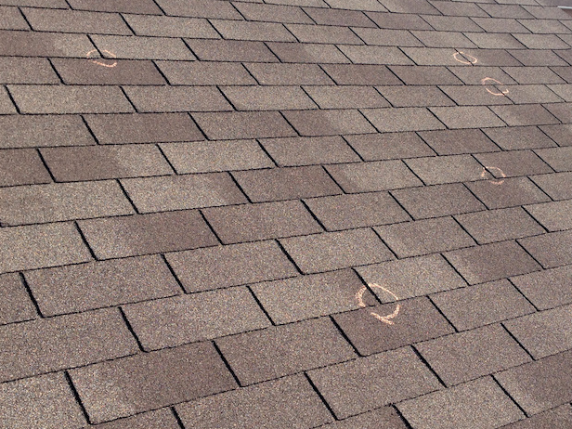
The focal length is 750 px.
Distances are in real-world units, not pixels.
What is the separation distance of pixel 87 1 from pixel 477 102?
8.97 feet

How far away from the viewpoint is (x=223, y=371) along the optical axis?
2873mm

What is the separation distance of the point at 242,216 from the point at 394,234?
814 millimetres

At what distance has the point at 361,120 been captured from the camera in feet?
15.3

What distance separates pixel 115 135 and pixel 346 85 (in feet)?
5.66

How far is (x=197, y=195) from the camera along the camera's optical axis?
3654 mm

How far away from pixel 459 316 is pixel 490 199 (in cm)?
112

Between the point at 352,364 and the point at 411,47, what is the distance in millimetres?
3262

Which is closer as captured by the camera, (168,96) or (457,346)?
(457,346)

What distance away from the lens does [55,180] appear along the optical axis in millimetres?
3436

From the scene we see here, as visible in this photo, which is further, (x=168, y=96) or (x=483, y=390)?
(x=168, y=96)

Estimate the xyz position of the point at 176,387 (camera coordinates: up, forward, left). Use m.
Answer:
(-0.63, 2.75, 0.39)

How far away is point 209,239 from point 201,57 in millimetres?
1689

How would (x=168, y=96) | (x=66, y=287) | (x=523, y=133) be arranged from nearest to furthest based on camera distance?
(x=66, y=287), (x=168, y=96), (x=523, y=133)

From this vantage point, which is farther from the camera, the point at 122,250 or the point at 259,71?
the point at 259,71

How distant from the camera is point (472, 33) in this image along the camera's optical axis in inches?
243

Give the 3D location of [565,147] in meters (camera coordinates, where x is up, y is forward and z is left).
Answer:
(0.48, 5.16, -1.98)

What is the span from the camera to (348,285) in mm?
3470

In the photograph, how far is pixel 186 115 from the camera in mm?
4170

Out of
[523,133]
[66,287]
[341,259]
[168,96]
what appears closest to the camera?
[66,287]

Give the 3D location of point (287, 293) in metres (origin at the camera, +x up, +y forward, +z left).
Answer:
(-0.35, 3.31, -0.01)

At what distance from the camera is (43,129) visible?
371 cm

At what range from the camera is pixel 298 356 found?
3.04m
